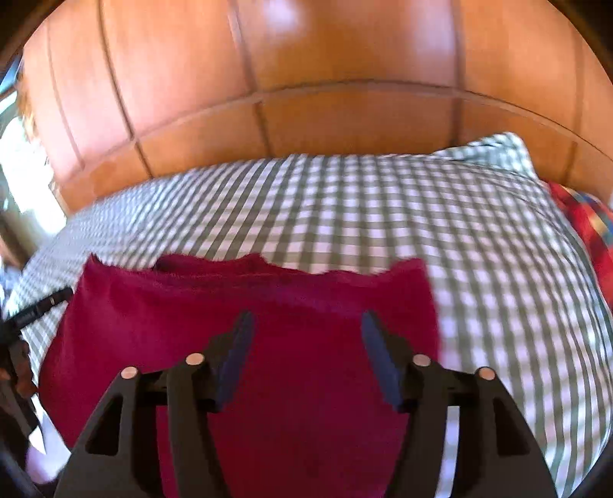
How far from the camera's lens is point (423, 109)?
357mm

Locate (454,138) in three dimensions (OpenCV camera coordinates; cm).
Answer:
(31.6, -25.1, 38.5)

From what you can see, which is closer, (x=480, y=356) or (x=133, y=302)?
(x=480, y=356)

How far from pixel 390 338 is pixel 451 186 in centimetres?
33.8

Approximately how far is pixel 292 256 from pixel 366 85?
35.3 centimetres

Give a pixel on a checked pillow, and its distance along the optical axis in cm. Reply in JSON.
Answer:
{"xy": [494, 149], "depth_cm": 35.6}

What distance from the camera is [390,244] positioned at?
25.6 cm

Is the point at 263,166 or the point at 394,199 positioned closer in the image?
the point at 394,199

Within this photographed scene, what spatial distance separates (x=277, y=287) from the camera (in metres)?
0.205

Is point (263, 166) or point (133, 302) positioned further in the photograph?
point (263, 166)

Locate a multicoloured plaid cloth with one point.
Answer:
[586,226]

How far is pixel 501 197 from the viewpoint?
0.287 m

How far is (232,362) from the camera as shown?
84 mm

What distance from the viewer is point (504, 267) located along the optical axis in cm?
20.7

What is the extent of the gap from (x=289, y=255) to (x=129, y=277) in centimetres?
20.5

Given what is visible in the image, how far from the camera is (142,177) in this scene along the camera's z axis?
1.697ft

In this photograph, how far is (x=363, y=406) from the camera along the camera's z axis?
13.2 centimetres

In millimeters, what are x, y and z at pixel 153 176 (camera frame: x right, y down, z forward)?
(-412, -217, 516)

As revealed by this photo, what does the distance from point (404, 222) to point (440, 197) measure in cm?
9.6
